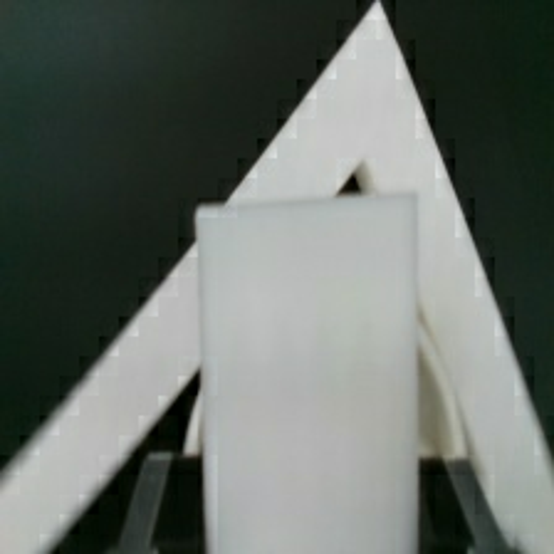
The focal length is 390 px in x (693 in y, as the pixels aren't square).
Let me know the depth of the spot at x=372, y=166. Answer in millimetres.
132 mm

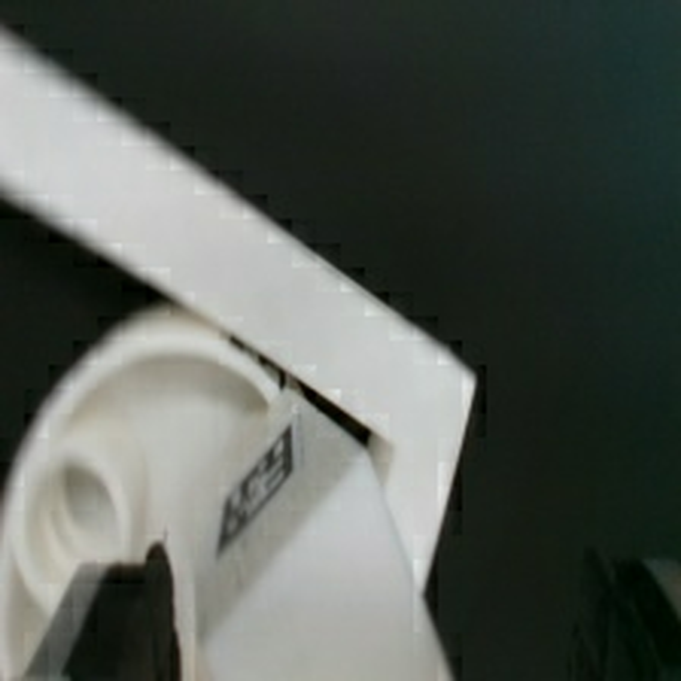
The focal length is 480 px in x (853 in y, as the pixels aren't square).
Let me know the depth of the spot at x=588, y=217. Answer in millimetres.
182 mm

